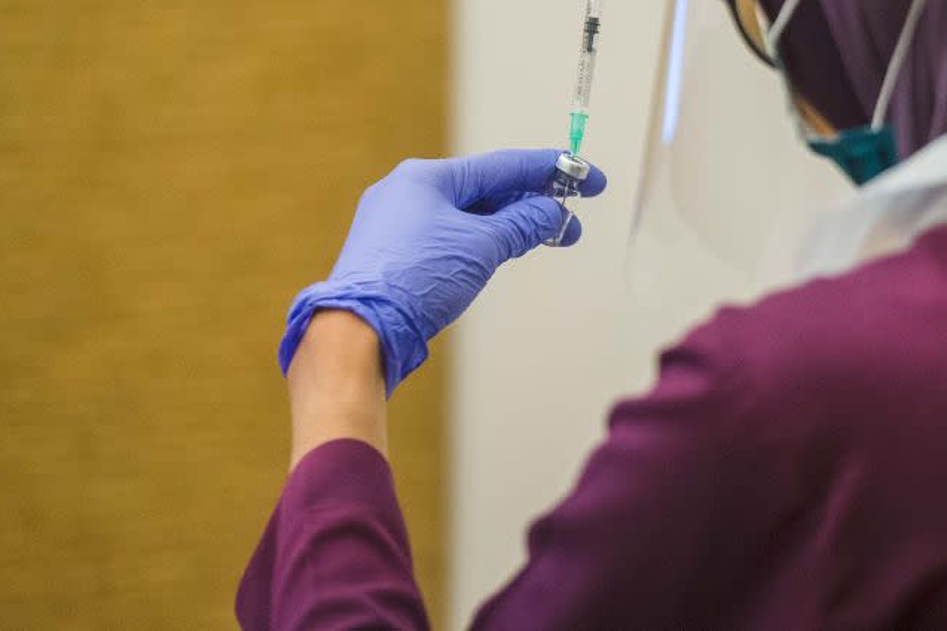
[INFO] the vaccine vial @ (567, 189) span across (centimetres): 1.8
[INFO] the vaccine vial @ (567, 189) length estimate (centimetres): 4.8
